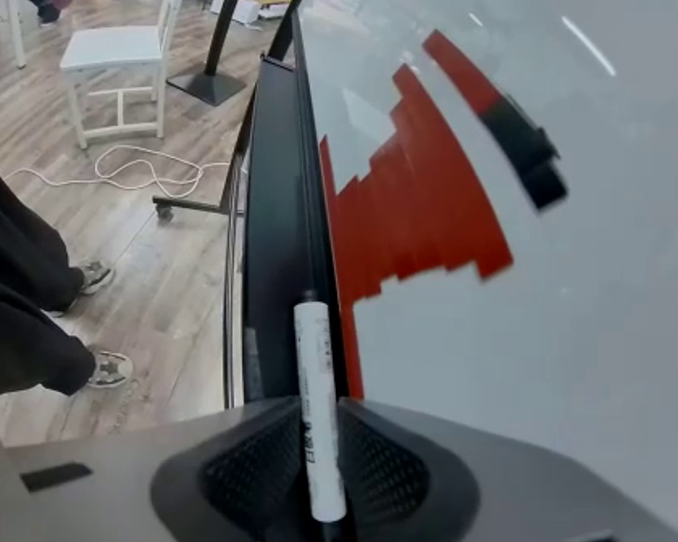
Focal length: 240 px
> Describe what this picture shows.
A gripper is around a white marker at the edge of a whiteboard with a red patch on it, while a person in dark trousers stands nearby on a wood-look floor.
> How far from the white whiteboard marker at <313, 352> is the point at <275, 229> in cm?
7.3 centimetres
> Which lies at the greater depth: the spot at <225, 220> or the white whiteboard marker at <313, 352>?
the spot at <225, 220>
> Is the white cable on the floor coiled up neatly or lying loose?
It is lying loose on the floor in uneven loops.
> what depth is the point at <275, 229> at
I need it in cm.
13.9 centimetres
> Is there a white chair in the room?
Yes, there is.
